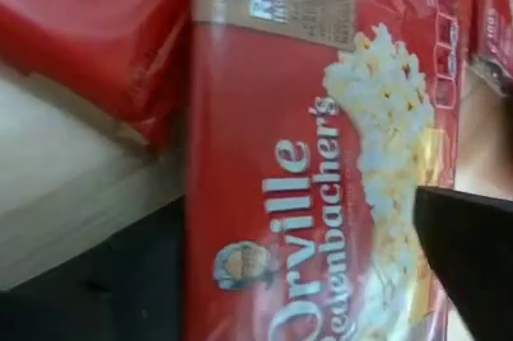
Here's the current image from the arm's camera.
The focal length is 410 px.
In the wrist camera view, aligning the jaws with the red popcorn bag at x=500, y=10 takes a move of 9.8 cm right and 4.6 cm up.
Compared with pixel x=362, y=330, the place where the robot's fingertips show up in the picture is higher.
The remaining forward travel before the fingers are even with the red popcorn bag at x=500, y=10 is 10.4 cm.
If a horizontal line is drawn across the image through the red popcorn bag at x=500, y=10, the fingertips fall below it.
